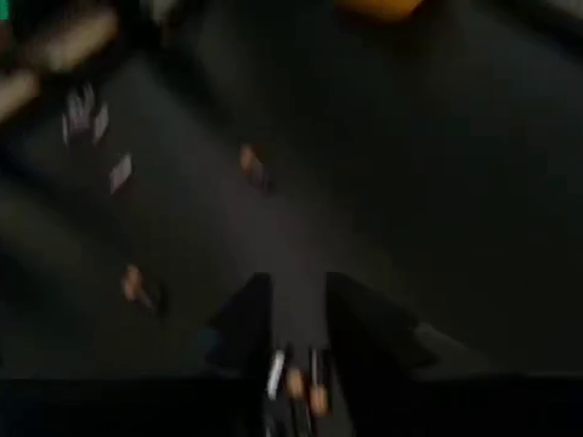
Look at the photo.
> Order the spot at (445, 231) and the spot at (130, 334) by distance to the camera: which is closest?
The spot at (445, 231)
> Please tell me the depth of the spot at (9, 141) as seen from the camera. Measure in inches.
About 24.8 inches
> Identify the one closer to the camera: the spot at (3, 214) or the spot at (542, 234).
The spot at (542, 234)
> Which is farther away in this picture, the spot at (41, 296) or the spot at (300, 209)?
The spot at (41, 296)
